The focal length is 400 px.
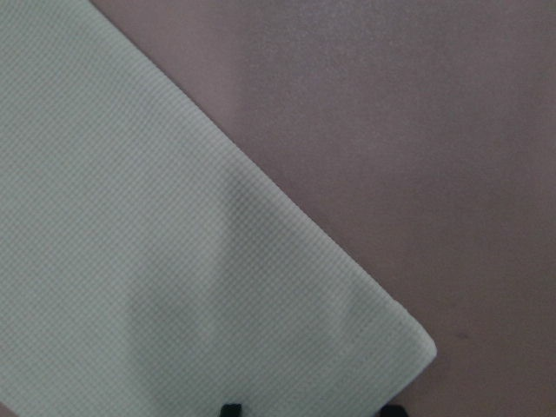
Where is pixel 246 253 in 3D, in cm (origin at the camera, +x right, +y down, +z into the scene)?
(-1.2, 1.7, 15.1)

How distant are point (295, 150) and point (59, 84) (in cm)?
9.5

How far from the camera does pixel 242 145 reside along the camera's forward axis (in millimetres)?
153

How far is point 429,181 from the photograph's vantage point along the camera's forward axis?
0.150 m

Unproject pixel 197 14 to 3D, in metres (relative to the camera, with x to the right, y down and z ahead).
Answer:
(-0.031, -0.074, 0.154)

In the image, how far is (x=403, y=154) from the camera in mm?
151

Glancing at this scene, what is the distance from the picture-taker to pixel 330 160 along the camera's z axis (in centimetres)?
15.1

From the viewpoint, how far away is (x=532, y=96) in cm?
14.9

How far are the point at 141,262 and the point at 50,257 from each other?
0.035 meters

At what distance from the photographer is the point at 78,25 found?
0.154 m

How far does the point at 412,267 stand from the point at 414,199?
25 mm

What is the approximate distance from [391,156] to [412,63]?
3.6 cm

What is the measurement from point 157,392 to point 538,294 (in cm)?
14.5

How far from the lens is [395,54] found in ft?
0.497

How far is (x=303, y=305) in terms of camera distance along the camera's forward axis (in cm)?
14.8

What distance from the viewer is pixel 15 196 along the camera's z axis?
6.08 inches

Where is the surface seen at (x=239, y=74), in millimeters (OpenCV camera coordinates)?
(-15, -51, 153)

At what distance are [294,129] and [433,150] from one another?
0.174ft
